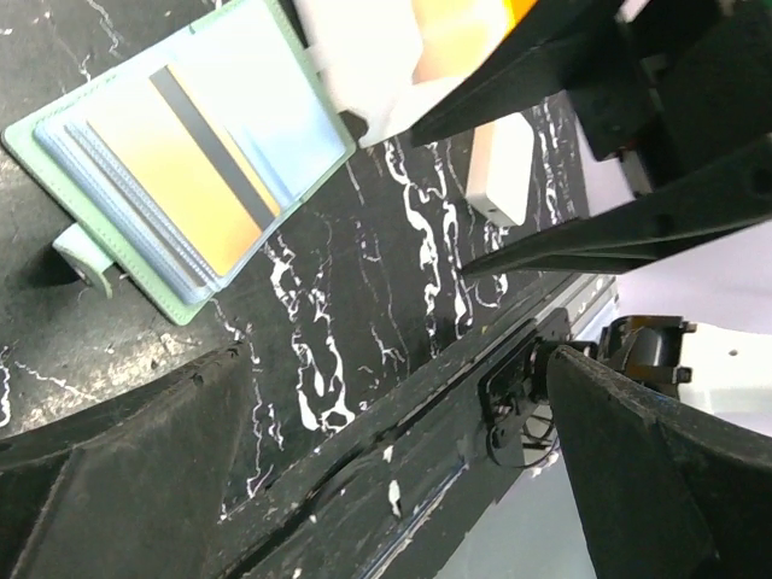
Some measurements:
Give the horizontal offset in the image from the fingertips to the tan credit card at (179, 153). (Unit: inches) Return JSON. Use signs: + is right. -> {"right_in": -4}
How far must the end effector move forward until its tips are level with the tan credit card at (179, 153), in inches? Return JSON. -> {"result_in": 5}
